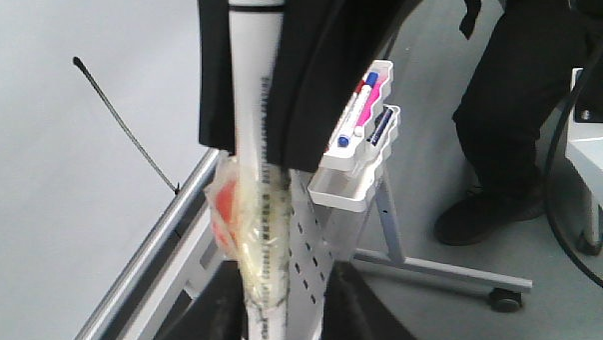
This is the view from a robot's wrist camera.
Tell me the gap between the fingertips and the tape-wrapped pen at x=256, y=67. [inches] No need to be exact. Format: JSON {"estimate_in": 2}
